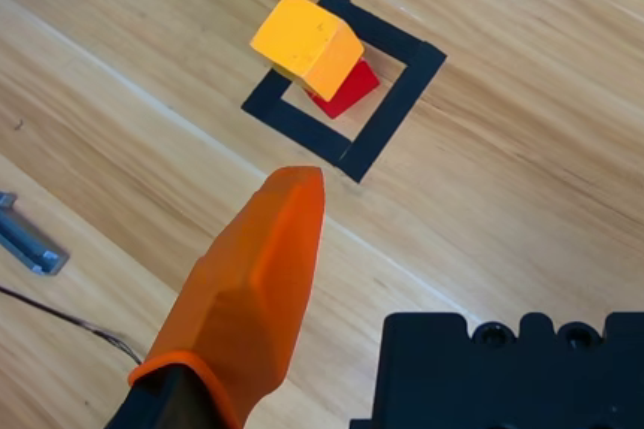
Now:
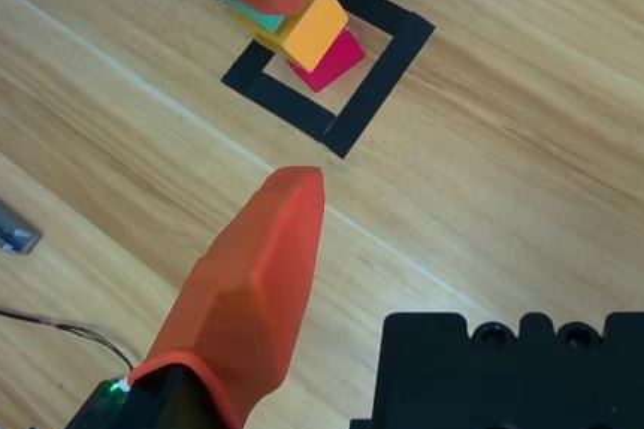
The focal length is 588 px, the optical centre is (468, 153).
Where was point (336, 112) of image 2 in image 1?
[352, 138]
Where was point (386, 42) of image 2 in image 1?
[399, 70]
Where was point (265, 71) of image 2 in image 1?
[283, 98]
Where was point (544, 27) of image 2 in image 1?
[552, 56]
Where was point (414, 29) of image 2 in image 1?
[427, 58]
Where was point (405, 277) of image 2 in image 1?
[419, 298]
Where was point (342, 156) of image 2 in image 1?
[358, 180]
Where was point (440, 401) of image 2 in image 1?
on the gripper
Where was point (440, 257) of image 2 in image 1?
[452, 279]
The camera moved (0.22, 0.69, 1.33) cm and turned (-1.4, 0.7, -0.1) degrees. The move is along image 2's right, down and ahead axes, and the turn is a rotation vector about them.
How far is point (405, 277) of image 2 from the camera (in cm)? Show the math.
Match in image 1: (419, 298)
Lens distortion: small
Without the rotation = (419, 298) rotated by (1.4, -0.7, 0.1) degrees = (412, 283)
Parallax in x = 412 - 405 = 7 px, too small to triangulate
Depth by eye ≈ 33.7 cm
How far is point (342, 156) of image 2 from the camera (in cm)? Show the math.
Match in image 1: (358, 180)
Lens distortion: small
Without the rotation = (358, 180) rotated by (1.4, -0.7, 0.1) degrees = (351, 165)
Parallax in x = 351 - 342 = 9 px, too small to triangulate
Depth by eye ≈ 35.9 cm
